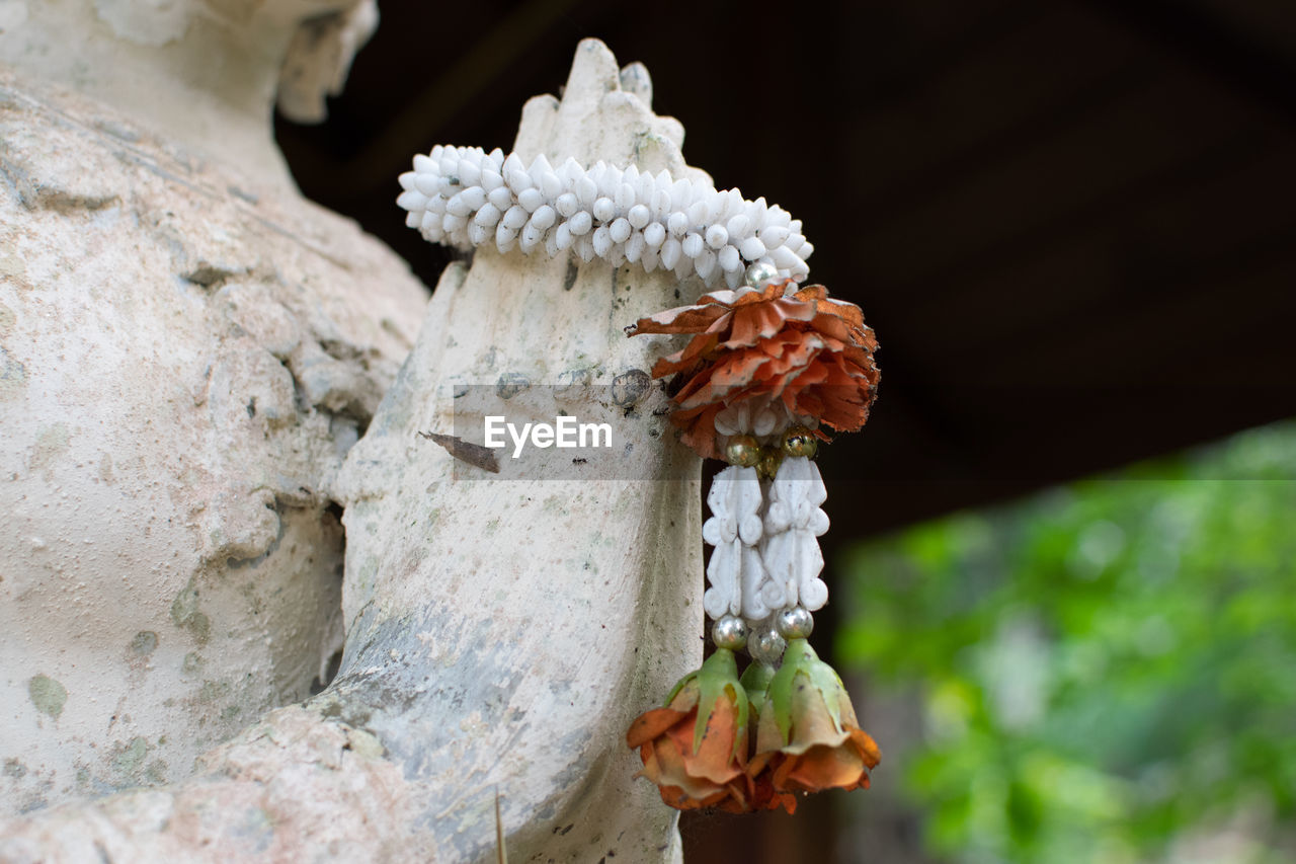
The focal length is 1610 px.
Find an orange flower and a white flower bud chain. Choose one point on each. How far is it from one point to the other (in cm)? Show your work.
Orange flower: pixel (766, 359), depth ~ 32.8 cm
White flower bud chain: pixel (599, 214), depth ~ 35.4 cm
Offset across the image ~ 4.8 cm
Depth offset = 35.4 - 32.8 = 2.6 cm
Distance = sqrt(offset across the image**2 + depth offset**2) = sqrt(4.8**2 + 2.6**2) = 5.5 cm
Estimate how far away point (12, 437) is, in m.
0.351
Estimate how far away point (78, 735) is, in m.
0.352
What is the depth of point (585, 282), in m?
0.373
